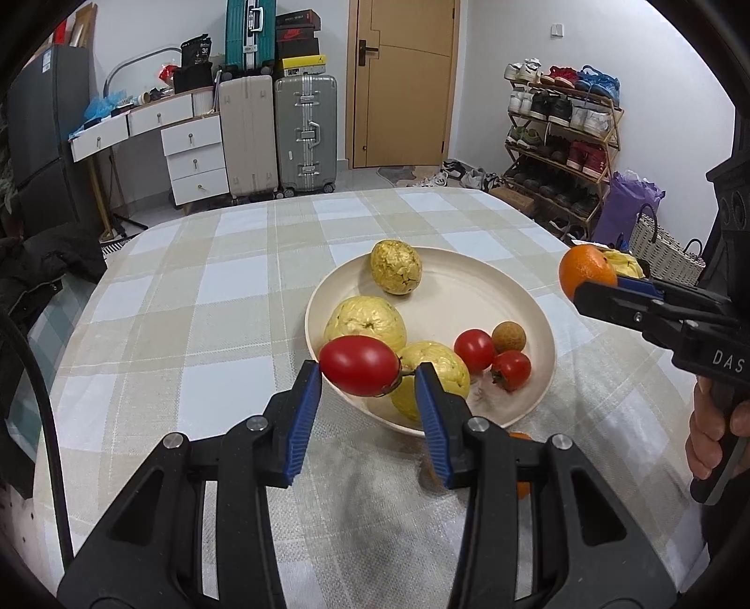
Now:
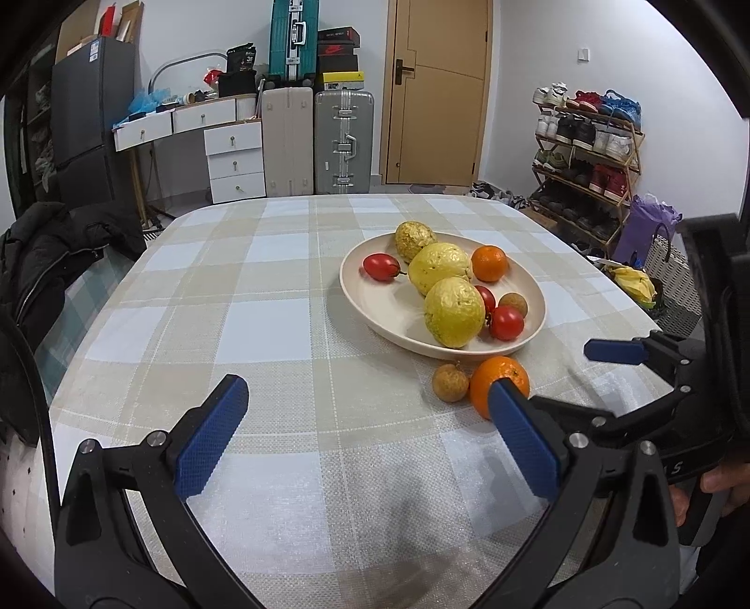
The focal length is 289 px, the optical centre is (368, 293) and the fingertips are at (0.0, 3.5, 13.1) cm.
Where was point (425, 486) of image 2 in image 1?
[429, 581]
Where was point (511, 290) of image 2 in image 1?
[505, 318]
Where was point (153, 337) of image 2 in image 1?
[109, 417]
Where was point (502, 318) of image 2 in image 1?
[507, 367]
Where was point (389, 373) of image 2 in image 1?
[377, 456]
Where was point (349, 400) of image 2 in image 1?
[335, 497]
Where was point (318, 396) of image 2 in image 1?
[299, 495]
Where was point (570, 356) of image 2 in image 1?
[578, 394]
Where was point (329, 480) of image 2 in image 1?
[327, 588]
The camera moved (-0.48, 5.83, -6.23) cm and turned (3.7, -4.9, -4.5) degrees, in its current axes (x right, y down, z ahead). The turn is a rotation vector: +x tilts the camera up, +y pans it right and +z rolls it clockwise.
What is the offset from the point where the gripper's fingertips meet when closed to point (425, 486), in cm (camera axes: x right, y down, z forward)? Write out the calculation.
Match in image 1: (429, 581)
Lens distortion: too large to triangulate
Depth ≈ 15.2 cm
Right of the camera ≈ 3.6 cm
Down from the camera ≈ 12.4 cm
From the fingertips = (right, down, depth) − fingertips = (3.6, 12.4, 15.2) − (0.0, 3.5, 13.1) = (3.6, 8.9, 2.1) cm
Would the fingertips close on that exact spot? no
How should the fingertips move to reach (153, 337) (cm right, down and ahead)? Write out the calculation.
Match in image 1: (109, 417)
Lens distortion: too large to triangulate
Depth ≈ 23.1 cm
Right of the camera ≈ -21.8 cm
Down from the camera ≈ 4.4 cm
From the fingertips = (right, down, depth) − fingertips = (-21.8, 4.4, 23.1) − (0.0, 3.5, 13.1) = (-21.8, 0.9, 10.0) cm
Would the fingertips close on that exact spot? no
